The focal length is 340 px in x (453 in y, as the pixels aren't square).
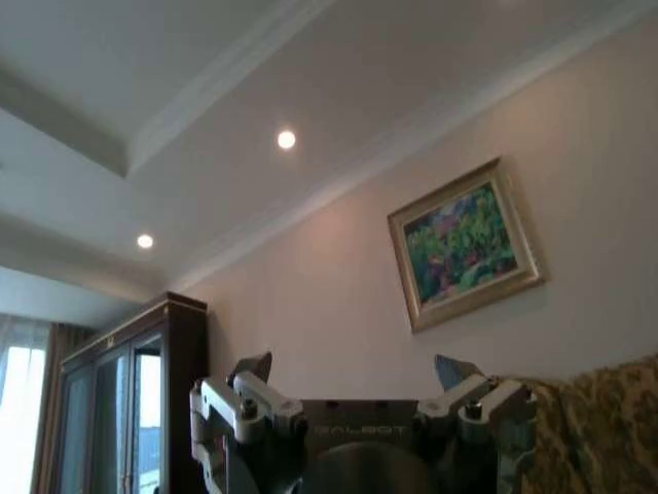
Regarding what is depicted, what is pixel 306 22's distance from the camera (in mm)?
1779

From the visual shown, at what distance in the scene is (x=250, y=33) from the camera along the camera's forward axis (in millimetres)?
1893

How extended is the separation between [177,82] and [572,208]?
2.394 metres

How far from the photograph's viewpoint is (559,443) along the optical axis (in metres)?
1.451

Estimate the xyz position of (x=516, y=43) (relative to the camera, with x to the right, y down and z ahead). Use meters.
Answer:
(1.193, -1.017, 2.135)

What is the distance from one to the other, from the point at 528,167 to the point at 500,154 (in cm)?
17.9

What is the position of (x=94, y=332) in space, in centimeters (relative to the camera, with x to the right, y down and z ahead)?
(-266.7, 66.3, 372.0)

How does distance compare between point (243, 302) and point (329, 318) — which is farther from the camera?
point (243, 302)

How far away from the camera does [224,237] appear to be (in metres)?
3.050

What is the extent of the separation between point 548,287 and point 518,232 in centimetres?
28.6

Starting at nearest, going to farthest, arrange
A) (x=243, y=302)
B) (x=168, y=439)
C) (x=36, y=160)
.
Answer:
(x=36, y=160) < (x=168, y=439) < (x=243, y=302)

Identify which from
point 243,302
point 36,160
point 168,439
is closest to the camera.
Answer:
point 36,160

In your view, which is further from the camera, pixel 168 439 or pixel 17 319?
pixel 17 319

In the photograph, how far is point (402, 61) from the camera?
2.067 metres

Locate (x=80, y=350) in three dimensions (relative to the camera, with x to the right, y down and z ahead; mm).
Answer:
(-2372, 682, 3131)

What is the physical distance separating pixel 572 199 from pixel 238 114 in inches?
79.83

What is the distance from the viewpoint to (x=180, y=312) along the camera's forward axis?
9.148ft

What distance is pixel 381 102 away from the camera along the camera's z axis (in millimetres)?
2291

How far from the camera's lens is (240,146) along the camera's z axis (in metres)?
2.316

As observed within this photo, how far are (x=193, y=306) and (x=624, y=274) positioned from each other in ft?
9.863

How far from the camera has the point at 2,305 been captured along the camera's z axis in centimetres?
275.6

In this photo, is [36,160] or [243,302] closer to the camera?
[36,160]

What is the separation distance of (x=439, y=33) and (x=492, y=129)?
60.3cm
